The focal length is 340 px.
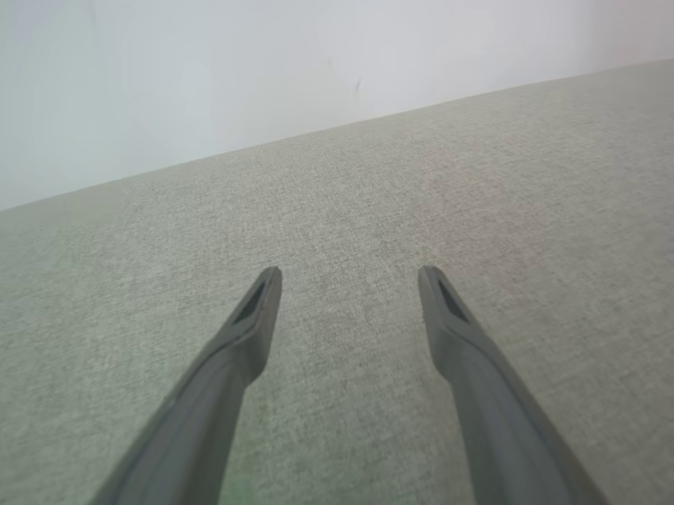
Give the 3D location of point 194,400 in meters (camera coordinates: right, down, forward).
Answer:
(-0.028, 0.029, 0.066)

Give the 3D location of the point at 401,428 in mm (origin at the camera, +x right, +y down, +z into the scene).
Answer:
(19, 51, 95)

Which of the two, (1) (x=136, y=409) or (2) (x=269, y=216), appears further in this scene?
(2) (x=269, y=216)

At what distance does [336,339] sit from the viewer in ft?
0.391

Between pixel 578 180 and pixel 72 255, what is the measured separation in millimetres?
274

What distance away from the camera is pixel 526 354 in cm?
10.6

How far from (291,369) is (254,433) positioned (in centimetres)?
2.2

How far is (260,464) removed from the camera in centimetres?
9.2

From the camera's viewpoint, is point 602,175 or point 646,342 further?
point 602,175

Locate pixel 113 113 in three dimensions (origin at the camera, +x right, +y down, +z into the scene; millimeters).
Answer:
(-258, -160, 399)

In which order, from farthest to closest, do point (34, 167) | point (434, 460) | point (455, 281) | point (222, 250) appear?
point (34, 167), point (222, 250), point (455, 281), point (434, 460)

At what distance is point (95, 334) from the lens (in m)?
0.136

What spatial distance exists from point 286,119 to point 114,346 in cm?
39.5

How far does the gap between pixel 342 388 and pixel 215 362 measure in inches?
1.81

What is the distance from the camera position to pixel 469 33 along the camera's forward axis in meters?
0.470

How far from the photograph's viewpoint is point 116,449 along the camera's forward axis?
0.100 meters

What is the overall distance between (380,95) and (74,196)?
38.4 centimetres

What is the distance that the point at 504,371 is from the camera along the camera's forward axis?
0.068m

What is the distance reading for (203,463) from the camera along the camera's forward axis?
0.061 meters

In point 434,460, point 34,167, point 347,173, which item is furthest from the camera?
point 34,167

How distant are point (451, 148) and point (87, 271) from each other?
22.1cm

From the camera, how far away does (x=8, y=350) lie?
0.446 ft

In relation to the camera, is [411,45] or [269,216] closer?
[269,216]
